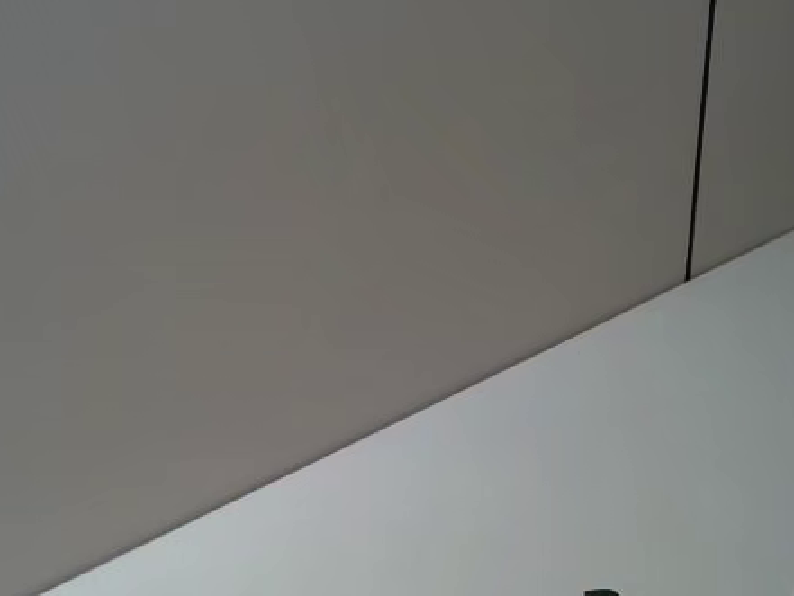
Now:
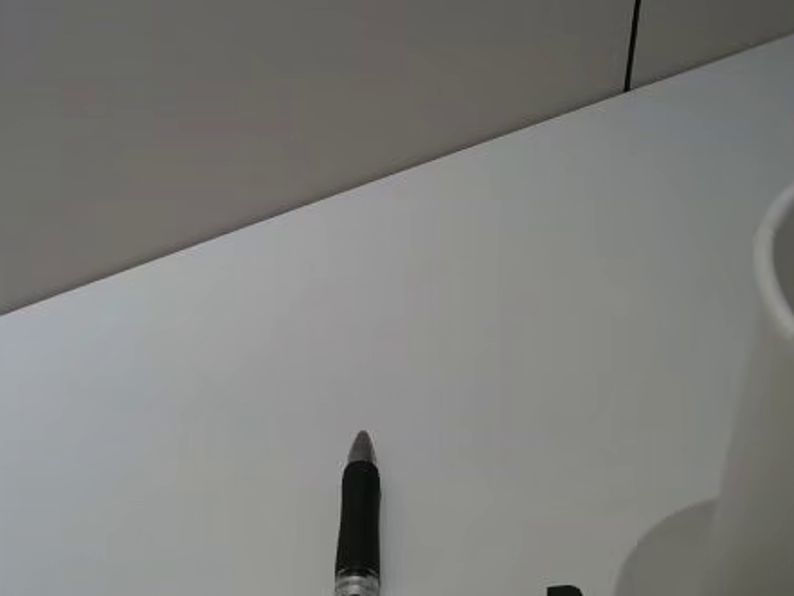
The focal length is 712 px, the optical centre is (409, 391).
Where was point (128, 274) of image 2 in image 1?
[270, 494]
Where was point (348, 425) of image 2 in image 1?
out of view
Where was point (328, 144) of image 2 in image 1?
[434, 364]
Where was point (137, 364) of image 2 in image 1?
[292, 589]
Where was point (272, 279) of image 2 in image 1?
[397, 497]
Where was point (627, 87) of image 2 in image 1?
[688, 275]
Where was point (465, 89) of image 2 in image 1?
[548, 302]
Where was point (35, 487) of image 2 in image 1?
out of view
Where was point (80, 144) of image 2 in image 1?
[236, 396]
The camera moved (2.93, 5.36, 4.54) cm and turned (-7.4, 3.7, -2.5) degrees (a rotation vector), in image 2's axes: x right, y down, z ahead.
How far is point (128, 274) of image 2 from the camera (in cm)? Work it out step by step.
Same point in image 1: (270, 494)
Lens distortion: small
Corrected for the turn = (270, 494) rotated by (7.4, -3.7, 2.5) degrees = (221, 395)
Shift in y = 395 - 274 = 121 px
Pixels from centre = 395 - 391 = 4 px
Depth = (focal length * move down - pixels from centre * move ahead) / shift = (712 * 5.36 - 4 * 4.54) / 121 = (3816.32 - 18.16) / 121 = 3798.16 / 121 = 31.4 cm
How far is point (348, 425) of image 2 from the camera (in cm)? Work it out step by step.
Same point in image 1: out of view, so can't triangulate
Depth by eye: about 24.5 cm
